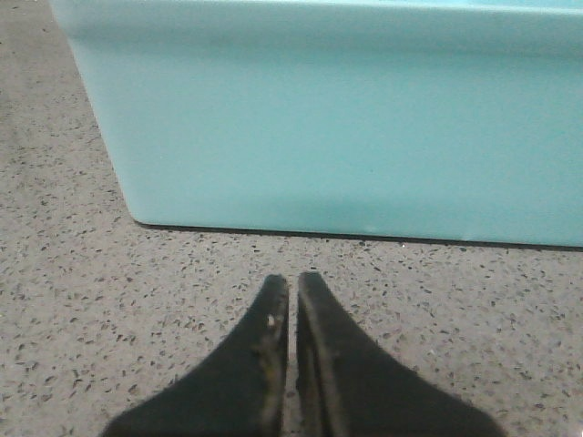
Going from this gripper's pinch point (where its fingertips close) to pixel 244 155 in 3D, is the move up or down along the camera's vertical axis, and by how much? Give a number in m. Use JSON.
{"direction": "up", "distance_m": 0.051}

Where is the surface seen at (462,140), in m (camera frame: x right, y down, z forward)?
(0.063, -0.022, 0.167)

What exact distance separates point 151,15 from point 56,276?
0.110m

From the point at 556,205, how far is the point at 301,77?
0.116m

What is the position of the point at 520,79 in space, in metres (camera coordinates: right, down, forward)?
(0.076, -0.040, 0.151)

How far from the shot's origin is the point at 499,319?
0.562 feet

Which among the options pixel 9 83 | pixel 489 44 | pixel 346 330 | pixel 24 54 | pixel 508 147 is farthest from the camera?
pixel 24 54

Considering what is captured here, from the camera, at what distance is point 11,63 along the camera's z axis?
0.383 meters

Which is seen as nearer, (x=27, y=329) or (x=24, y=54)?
(x=27, y=329)

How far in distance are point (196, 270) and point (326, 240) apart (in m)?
0.059

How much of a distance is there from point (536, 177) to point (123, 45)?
0.158 metres

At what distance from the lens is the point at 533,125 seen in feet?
0.529

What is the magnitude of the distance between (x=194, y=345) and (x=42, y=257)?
0.275 ft

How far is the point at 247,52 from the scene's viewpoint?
15.0cm

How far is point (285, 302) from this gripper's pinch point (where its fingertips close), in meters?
0.023

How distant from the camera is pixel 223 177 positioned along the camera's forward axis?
0.184 m

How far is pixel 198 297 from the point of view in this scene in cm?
17.6

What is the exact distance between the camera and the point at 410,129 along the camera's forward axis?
0.541ft

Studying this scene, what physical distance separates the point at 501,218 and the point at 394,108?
0.071 m

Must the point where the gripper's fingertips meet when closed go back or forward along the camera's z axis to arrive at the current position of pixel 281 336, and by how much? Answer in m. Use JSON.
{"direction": "back", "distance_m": 0.035}

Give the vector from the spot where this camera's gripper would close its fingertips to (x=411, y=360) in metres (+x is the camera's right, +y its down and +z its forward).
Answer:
(0.042, 0.022, 0.040)

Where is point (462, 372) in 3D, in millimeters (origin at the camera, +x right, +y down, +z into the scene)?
(57, 58, 153)

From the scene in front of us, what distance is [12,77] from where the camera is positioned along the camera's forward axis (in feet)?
1.169

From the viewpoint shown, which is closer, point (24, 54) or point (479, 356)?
point (479, 356)

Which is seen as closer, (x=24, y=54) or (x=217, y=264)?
(x=217, y=264)

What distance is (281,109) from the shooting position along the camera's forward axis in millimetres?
163

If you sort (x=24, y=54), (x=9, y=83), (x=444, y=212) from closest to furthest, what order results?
(x=444, y=212) < (x=9, y=83) < (x=24, y=54)
